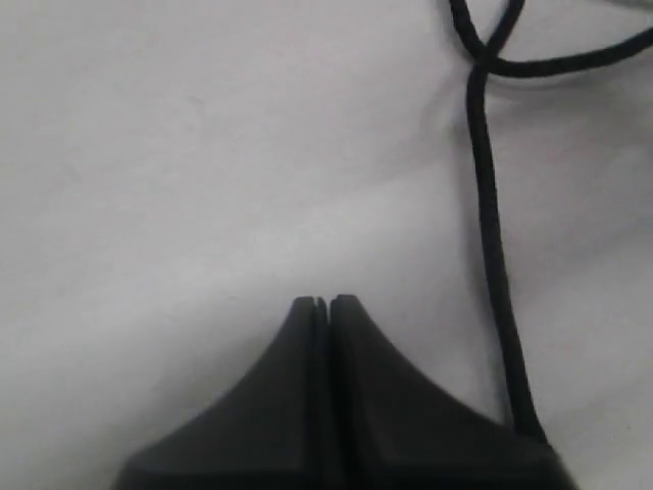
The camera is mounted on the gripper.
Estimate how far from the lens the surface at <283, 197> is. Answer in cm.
19.3 cm.
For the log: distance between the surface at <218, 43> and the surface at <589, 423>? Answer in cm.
20.6 cm.
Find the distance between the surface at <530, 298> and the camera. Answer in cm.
19.3 cm.
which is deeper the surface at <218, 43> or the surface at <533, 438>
The surface at <218, 43>.
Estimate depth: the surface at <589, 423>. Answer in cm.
18.5 cm.
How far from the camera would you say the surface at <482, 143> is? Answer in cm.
20.2 cm.
